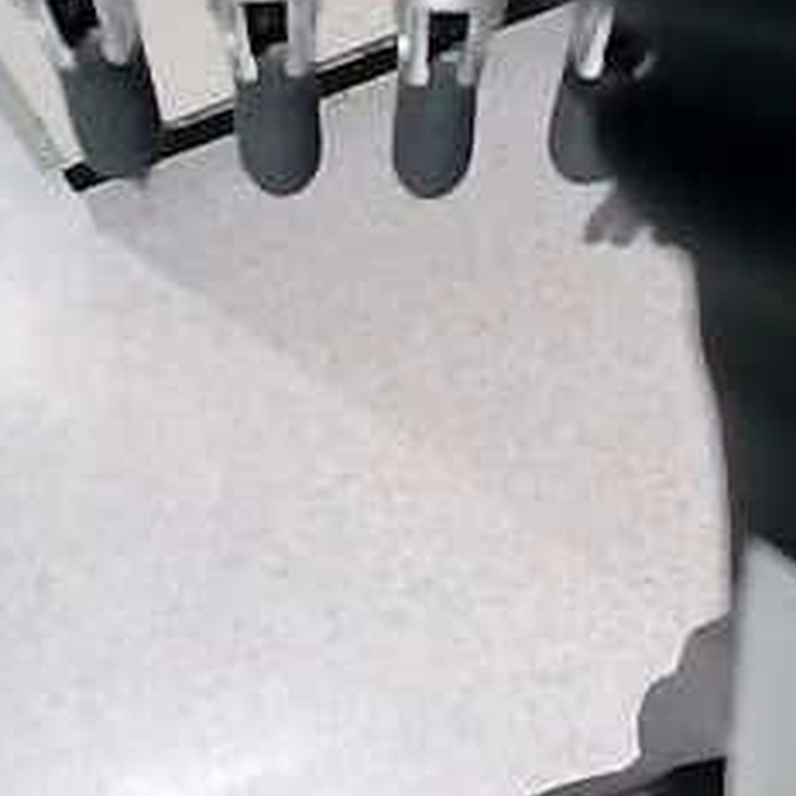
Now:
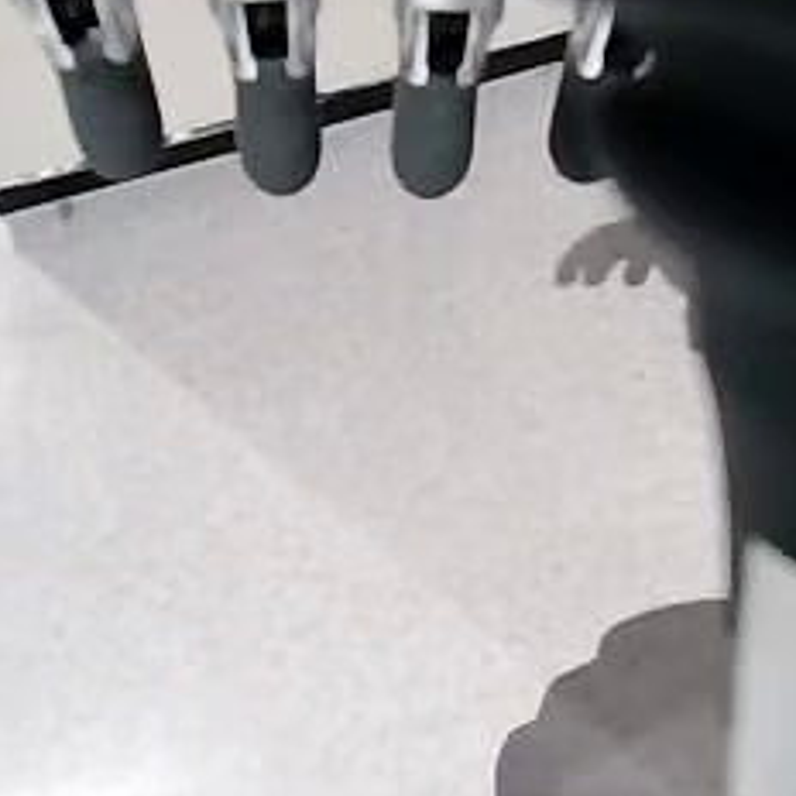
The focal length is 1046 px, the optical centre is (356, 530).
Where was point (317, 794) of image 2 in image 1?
[453, 754]
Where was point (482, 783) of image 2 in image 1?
[623, 733]
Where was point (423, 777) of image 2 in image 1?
[561, 729]
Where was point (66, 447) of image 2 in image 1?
[166, 421]
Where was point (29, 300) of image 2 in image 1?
[114, 274]
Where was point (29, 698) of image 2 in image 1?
[152, 675]
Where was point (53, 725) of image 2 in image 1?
[179, 701]
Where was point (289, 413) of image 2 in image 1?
[389, 368]
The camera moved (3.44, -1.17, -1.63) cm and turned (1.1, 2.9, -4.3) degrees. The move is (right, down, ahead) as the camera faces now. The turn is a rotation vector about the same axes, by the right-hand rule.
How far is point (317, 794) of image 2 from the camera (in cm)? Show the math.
In image 1: (453, 754)
Lens distortion: small
Without the rotation = (453, 754) rotated by (-1.1, -2.9, 4.3) degrees = (382, 779)
Disparity in x = 382 − 317 = 65 px
Pixels from centre = 382 − 356 = 26 px
Depth = (focal length × move right − pixels from centre × move ahead) / disparity = (1046 × 3.44 − 26 × (-1.63)) / 65 = (3598.24 − (-42.38)) / 65 = 3640.62 / 65 = 56.0 cm
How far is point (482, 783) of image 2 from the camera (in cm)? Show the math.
In image 1: (623, 733)
Lens distortion: small
Without the rotation = (623, 733) rotated by (-1.1, -2.9, 4.3) degrees = (552, 769)
Disparity in x = 552 − 482 = 70 px
Pixels from centre = 552 − 356 = 196 px
Depth = (focal length × move right − pixels from centre × move ahead) / disparity = (1046 × 3.44 − 196 × (-1.63)) / 70 = (3598.24 − (-319.48)) / 70 = 3917.72 / 70 = 56.0 cm
